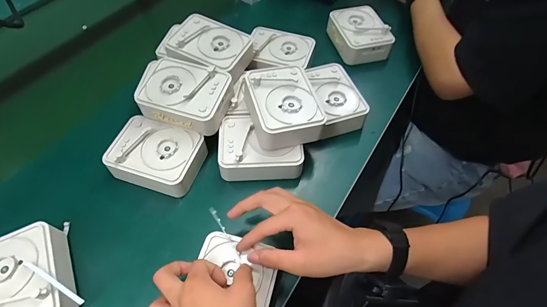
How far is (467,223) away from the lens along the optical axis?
413 mm

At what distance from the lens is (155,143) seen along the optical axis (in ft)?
1.54

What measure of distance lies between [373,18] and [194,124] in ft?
1.40

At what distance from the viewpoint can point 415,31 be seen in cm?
63.6

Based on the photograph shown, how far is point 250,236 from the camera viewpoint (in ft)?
1.23

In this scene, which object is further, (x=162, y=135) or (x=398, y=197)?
(x=398, y=197)

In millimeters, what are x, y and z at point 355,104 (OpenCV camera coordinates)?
(136, -81, 526)

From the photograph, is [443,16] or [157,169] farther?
[443,16]

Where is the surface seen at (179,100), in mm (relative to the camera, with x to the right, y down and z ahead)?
(-136, -76, 459)

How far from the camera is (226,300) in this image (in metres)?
0.29

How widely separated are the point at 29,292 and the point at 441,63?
664 mm

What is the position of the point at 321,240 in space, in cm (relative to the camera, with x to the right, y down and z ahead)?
(5.0, 9.2, 33.5)

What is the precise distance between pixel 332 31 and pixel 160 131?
41.2 cm

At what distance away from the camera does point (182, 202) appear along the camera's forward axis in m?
0.47

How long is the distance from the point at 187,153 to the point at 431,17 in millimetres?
513

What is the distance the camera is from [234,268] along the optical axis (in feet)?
1.25

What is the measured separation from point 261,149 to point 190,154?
0.339 feet

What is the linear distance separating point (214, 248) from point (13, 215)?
0.987ft

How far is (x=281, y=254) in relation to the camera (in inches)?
13.81

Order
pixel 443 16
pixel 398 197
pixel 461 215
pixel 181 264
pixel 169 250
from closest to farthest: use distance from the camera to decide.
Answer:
pixel 181 264, pixel 169 250, pixel 443 16, pixel 398 197, pixel 461 215

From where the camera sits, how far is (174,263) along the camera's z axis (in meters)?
0.37

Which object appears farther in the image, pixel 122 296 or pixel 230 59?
pixel 230 59

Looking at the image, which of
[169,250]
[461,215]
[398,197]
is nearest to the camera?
[169,250]
